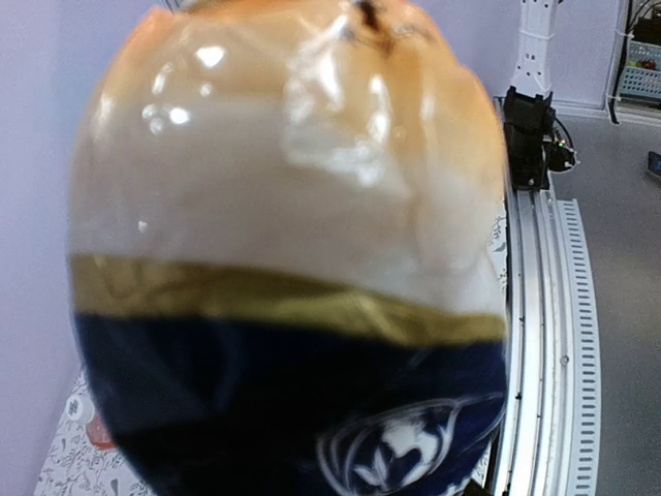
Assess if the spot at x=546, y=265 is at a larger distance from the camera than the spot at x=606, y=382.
yes
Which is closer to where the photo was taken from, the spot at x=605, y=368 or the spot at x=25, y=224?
The spot at x=605, y=368 is in front.
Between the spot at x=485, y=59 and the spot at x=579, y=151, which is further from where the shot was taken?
The spot at x=485, y=59, by depth.
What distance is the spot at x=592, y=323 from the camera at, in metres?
Estimated at 0.374 meters.
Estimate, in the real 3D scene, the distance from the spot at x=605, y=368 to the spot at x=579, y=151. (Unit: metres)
Close to 0.433 meters.
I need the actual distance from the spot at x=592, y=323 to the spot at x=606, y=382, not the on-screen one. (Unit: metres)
Looks like 0.084 meters.
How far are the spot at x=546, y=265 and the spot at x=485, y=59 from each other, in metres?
I'd say 0.495 meters.
